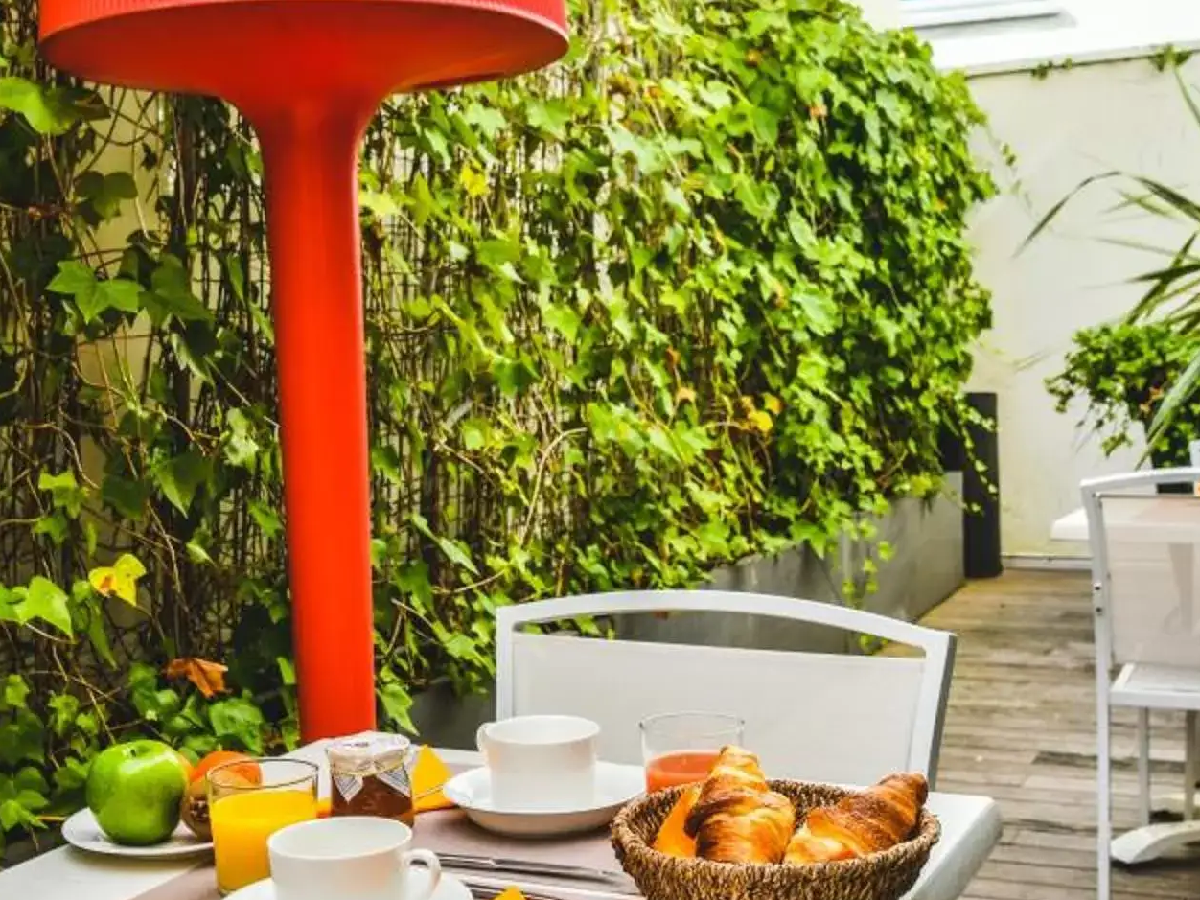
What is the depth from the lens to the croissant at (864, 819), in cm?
115.0
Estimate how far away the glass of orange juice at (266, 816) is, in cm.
126.8
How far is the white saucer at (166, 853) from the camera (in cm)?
134.7
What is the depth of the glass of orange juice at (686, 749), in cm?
134.9
